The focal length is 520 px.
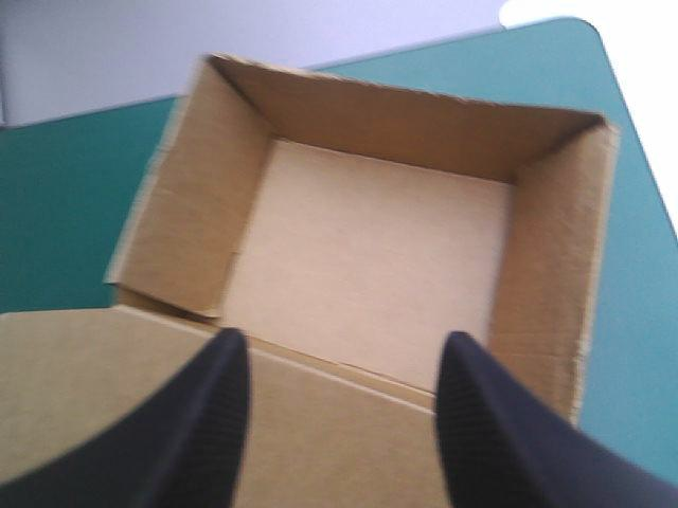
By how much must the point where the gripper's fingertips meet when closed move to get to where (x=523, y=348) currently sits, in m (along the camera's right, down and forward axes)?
(0.120, 0.046, 0.221)

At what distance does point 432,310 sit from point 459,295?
2.4cm

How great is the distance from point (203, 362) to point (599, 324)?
14.16 inches

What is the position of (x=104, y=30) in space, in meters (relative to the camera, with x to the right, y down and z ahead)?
(-0.264, -0.226, 0.598)

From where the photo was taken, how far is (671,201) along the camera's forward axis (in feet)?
1.330

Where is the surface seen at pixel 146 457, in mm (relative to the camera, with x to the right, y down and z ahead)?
(-25, 30, 70)

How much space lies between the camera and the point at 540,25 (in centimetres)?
47.6

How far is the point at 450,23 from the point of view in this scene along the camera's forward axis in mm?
511

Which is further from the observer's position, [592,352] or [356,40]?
[356,40]

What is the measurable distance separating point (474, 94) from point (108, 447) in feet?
1.463

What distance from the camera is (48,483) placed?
6.2 cm

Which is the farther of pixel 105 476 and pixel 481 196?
pixel 481 196

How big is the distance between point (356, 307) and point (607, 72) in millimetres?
291

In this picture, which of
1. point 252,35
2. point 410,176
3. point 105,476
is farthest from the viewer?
point 252,35

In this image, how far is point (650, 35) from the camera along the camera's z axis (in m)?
0.458

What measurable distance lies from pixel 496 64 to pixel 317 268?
24.3cm

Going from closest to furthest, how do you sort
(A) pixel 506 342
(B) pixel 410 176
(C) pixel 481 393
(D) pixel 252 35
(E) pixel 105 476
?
1. (E) pixel 105 476
2. (C) pixel 481 393
3. (A) pixel 506 342
4. (B) pixel 410 176
5. (D) pixel 252 35

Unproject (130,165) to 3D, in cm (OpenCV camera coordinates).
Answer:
(-20.0, -6.2, 50.9)

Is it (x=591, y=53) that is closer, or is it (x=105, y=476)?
(x=105, y=476)

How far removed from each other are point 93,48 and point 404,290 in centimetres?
44.9

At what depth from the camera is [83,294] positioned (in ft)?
1.540

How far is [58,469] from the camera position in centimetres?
6.6

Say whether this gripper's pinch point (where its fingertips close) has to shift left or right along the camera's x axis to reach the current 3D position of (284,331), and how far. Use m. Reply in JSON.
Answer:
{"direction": "left", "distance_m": 0.045}

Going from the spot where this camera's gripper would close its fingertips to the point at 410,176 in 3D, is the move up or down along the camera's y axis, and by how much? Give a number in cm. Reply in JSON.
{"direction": "up", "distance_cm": 7.8}

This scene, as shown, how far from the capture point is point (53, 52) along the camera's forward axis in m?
0.603

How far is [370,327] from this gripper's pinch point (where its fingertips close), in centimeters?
29.6

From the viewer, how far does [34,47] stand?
61.1 cm
